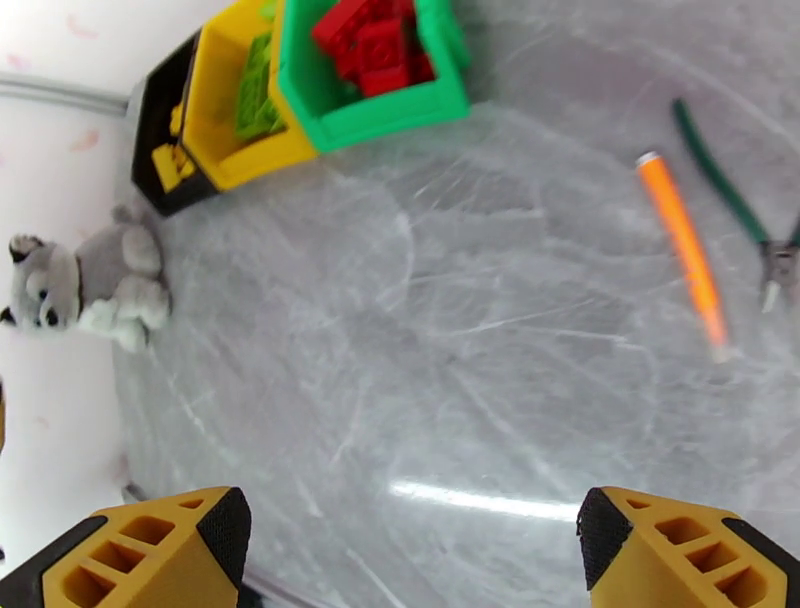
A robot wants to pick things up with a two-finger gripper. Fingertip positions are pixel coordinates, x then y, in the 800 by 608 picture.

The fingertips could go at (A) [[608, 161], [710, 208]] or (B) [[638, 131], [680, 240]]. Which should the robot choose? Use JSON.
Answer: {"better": "A", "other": "finger_hits_object"}

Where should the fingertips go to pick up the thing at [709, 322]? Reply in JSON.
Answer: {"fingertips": [[662, 256], [708, 235]]}

